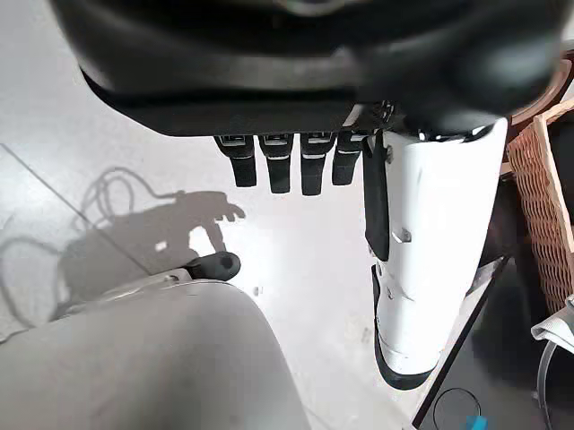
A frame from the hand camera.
* **the point at (467, 369) distance from lens:** 43 centimetres.
* **the point at (499, 348) z-depth:** 43 centimetres.
* **the point at (346, 394) depth (from camera):** 44 centimetres.
* **the point at (189, 223) camera range:** 41 centimetres.
* **depth reading for the point at (509, 413):** 44 centimetres.
